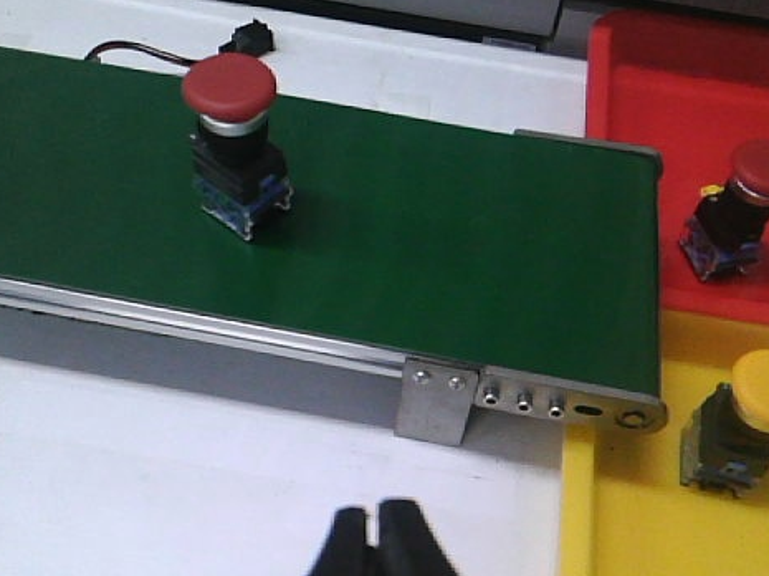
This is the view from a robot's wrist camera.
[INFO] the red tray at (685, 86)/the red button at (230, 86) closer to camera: The red button.
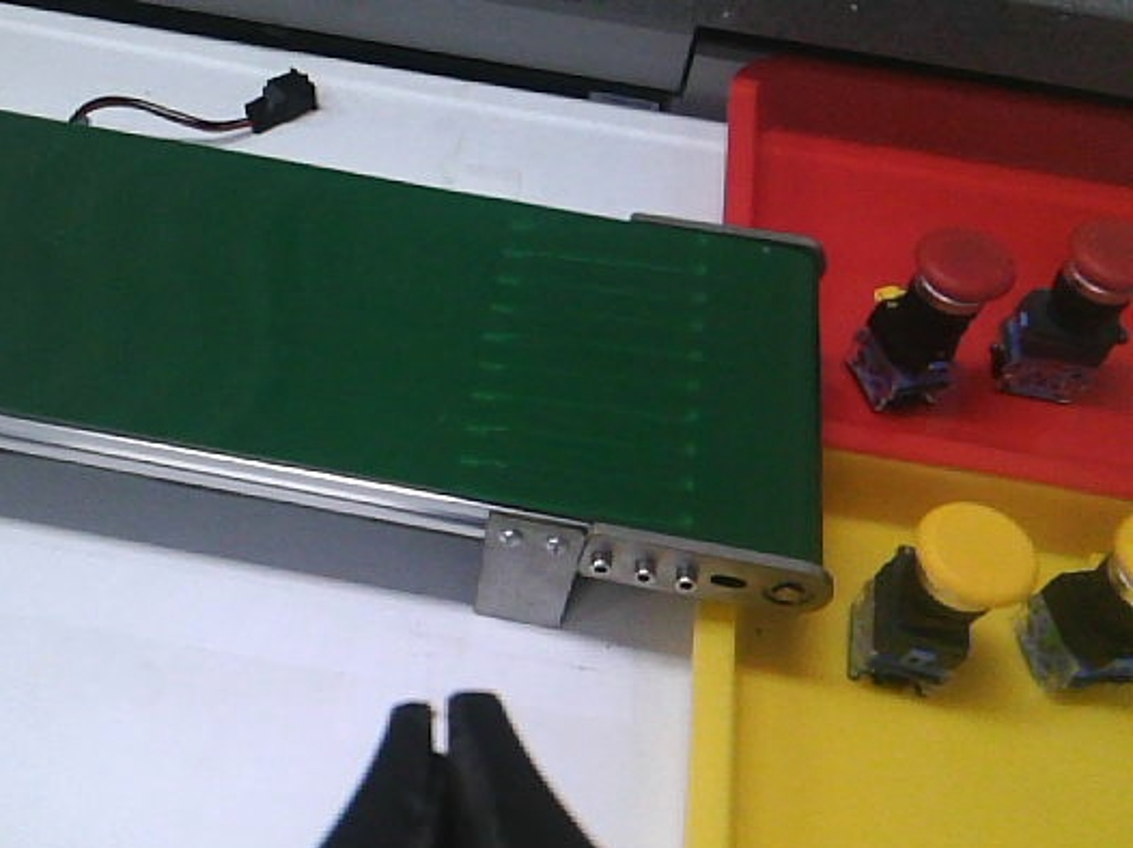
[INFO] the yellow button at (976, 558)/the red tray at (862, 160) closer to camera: The yellow button.
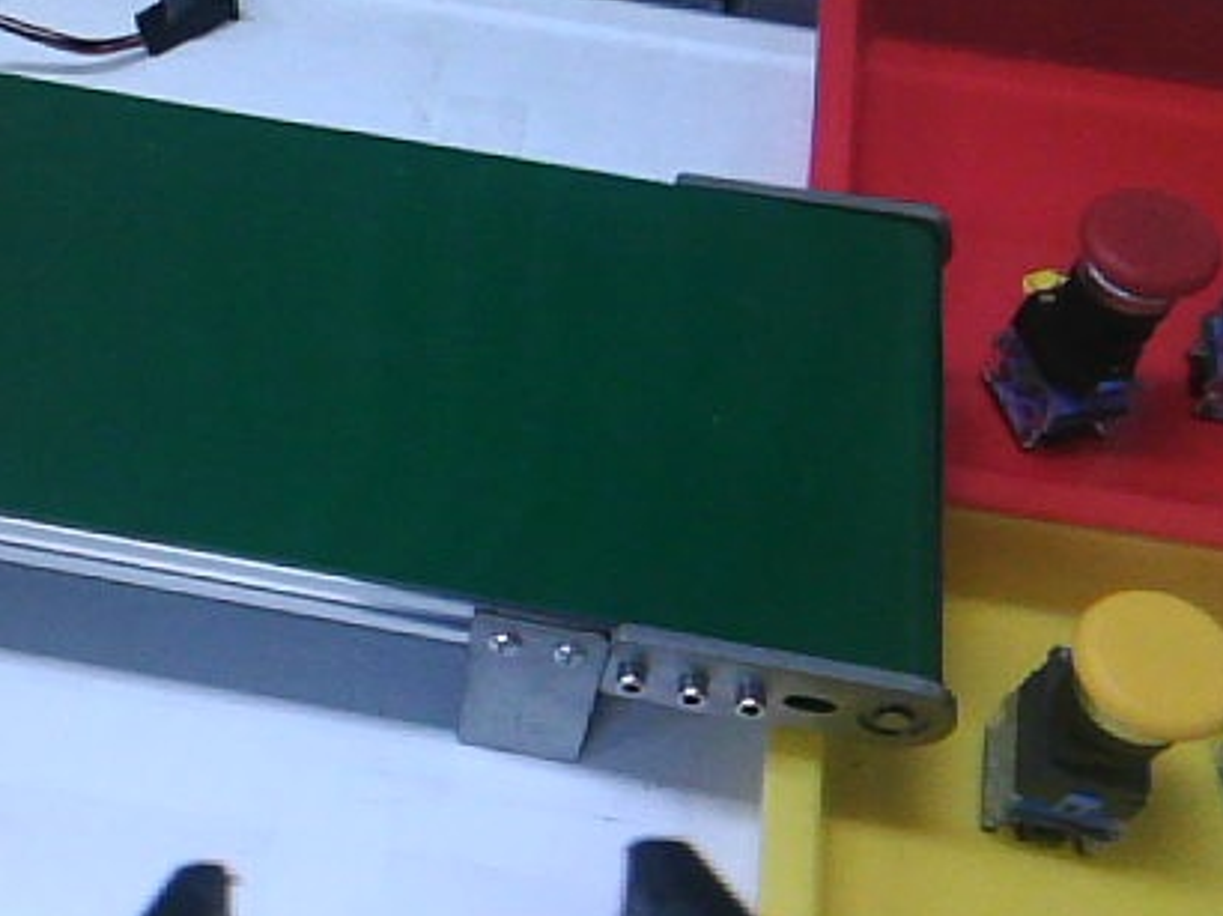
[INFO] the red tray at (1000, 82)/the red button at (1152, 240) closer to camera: The red button.
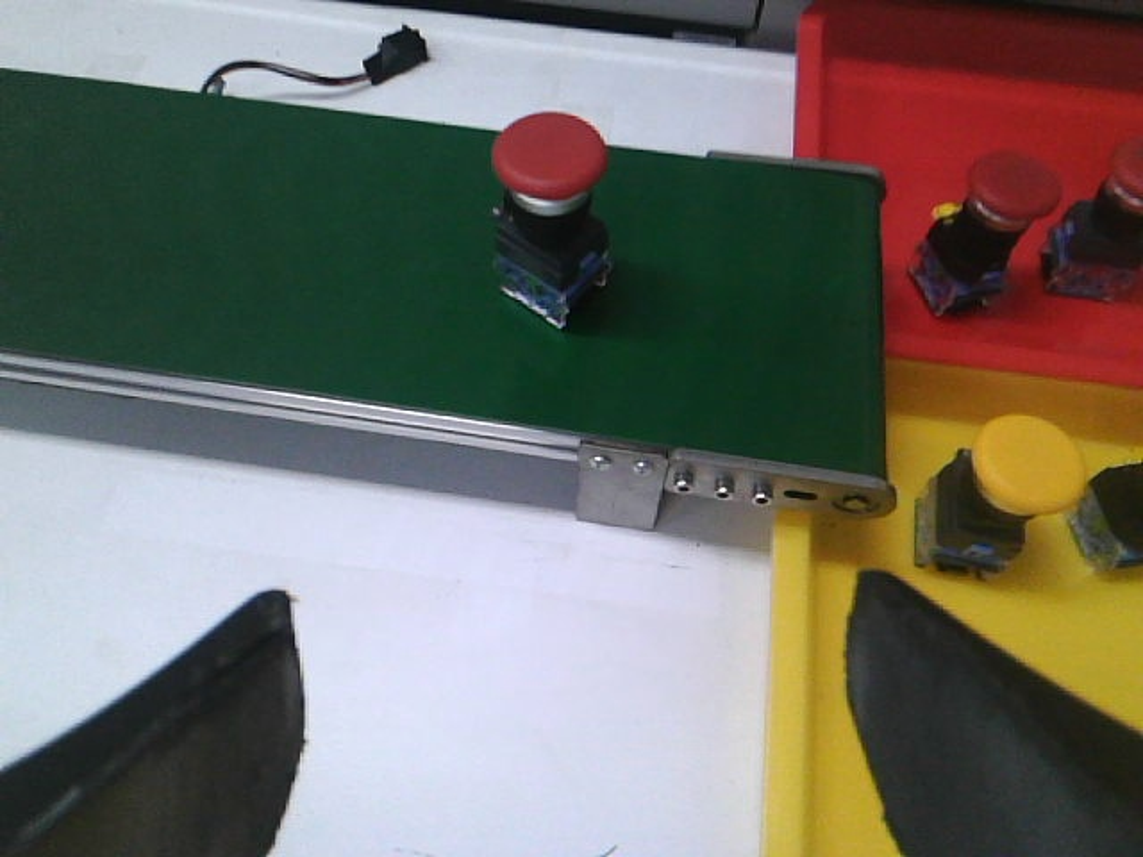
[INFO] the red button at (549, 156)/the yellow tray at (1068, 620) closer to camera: The red button.
